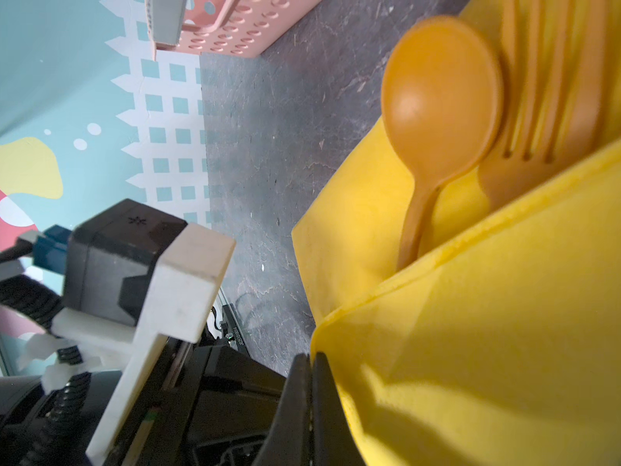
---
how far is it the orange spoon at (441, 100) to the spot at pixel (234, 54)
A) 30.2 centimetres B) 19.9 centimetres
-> B) 19.9 centimetres
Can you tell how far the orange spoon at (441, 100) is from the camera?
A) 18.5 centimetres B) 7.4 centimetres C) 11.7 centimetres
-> B) 7.4 centimetres
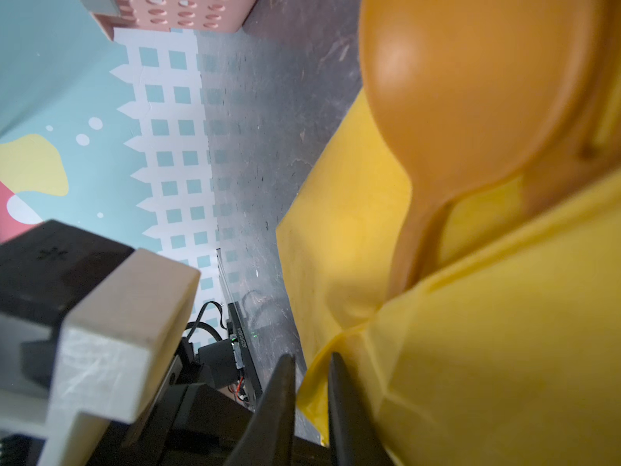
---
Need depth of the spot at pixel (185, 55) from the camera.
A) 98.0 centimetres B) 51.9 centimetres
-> B) 51.9 centimetres
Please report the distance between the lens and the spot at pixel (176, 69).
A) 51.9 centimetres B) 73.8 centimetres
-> A) 51.9 centimetres
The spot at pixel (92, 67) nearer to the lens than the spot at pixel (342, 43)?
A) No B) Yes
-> A) No
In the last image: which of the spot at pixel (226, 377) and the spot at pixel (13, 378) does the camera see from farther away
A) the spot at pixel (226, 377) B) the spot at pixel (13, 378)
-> A) the spot at pixel (226, 377)
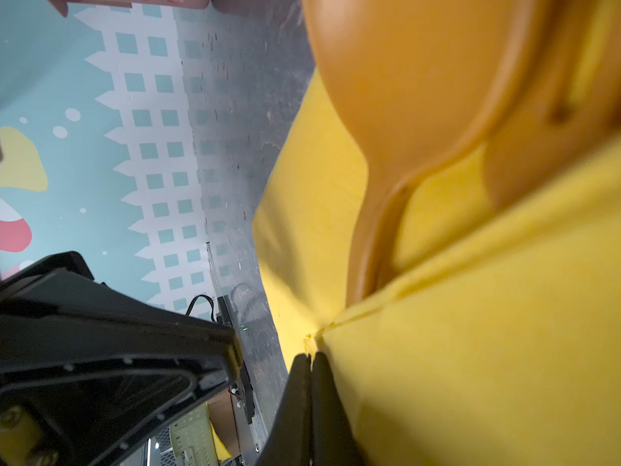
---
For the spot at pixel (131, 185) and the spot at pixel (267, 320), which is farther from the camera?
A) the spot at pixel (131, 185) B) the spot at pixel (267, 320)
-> A) the spot at pixel (131, 185)
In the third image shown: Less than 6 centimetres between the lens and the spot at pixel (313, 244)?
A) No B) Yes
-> A) No
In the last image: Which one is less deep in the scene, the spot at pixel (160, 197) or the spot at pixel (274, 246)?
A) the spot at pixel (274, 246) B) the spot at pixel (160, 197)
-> A) the spot at pixel (274, 246)
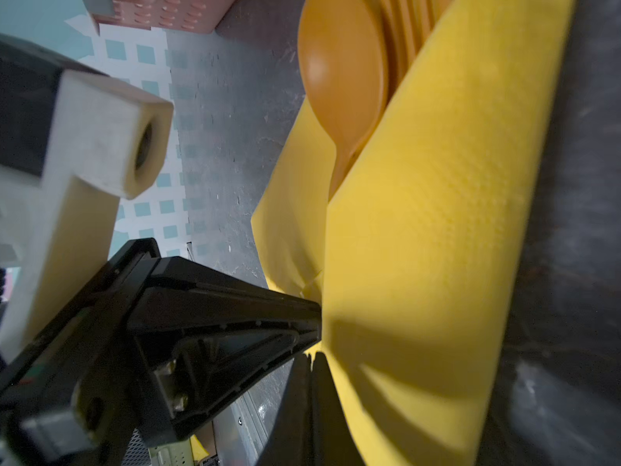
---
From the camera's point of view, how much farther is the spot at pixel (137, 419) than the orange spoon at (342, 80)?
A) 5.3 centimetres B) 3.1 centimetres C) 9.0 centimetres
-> B) 3.1 centimetres
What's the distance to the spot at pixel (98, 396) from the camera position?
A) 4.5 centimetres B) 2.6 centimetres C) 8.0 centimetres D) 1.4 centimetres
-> C) 8.0 centimetres
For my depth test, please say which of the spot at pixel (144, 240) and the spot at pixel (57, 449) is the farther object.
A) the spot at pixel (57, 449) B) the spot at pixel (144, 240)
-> B) the spot at pixel (144, 240)
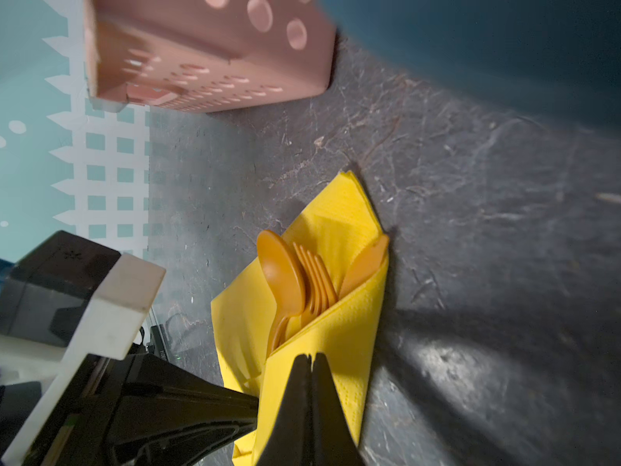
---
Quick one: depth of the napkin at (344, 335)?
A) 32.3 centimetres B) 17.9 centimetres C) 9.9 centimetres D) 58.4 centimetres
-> C) 9.9 centimetres
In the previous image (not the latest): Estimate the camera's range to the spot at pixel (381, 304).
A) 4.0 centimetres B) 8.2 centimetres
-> B) 8.2 centimetres
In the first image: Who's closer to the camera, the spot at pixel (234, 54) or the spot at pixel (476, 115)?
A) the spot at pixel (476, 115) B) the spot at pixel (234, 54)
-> A) the spot at pixel (476, 115)
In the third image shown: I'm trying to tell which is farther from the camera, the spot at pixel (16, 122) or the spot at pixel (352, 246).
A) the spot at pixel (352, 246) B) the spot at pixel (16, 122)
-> B) the spot at pixel (16, 122)
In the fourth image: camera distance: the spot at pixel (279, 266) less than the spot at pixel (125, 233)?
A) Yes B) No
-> A) Yes
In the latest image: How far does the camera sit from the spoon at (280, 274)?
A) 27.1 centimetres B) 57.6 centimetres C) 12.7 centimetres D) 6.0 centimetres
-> C) 12.7 centimetres
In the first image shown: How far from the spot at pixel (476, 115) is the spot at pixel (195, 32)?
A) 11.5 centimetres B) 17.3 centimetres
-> B) 17.3 centimetres
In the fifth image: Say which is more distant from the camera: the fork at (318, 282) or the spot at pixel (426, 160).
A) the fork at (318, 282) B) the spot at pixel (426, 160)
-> A) the fork at (318, 282)
